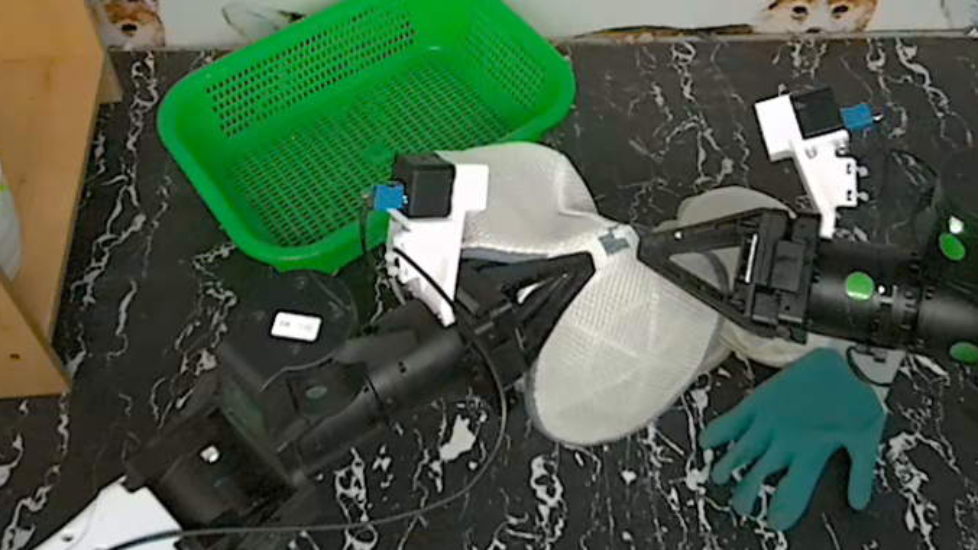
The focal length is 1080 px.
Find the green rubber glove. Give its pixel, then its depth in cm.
(818, 404), 94.5 cm
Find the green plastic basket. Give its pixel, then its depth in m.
(287, 133), 1.153 m
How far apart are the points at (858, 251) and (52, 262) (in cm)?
70.2
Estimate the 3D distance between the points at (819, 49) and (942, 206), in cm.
73.7
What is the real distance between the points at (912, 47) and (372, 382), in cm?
89.1
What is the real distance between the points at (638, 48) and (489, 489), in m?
0.555
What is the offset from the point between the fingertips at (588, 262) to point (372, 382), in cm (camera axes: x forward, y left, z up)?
-7.3, 12.5, -5.7
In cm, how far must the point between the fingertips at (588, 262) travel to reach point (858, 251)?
15.7
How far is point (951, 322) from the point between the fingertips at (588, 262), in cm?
20.5
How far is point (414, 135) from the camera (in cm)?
115.2
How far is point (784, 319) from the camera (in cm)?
57.4
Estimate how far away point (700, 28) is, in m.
1.287
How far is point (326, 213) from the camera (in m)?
1.086
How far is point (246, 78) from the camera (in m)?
1.117
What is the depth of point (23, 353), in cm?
91.5
